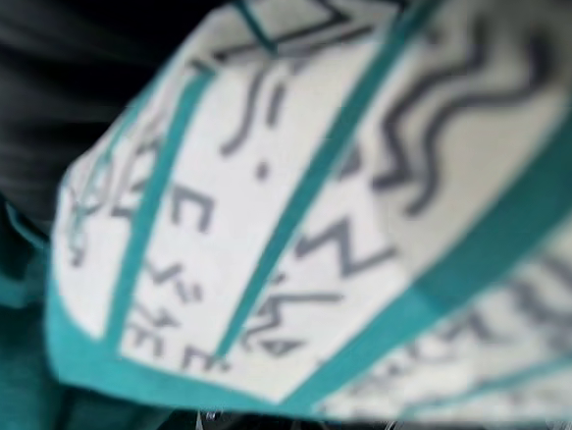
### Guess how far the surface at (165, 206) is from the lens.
That's 6.3 centimeters.

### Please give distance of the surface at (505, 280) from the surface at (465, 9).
Close to 4.2 centimeters.

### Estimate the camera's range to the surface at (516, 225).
Roughly 5.0 centimeters.

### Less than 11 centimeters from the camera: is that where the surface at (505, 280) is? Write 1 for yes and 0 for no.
1

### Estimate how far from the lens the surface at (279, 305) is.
Around 6.1 centimeters.

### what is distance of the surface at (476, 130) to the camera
That's 5.0 centimeters.

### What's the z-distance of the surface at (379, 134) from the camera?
5.1 centimeters.

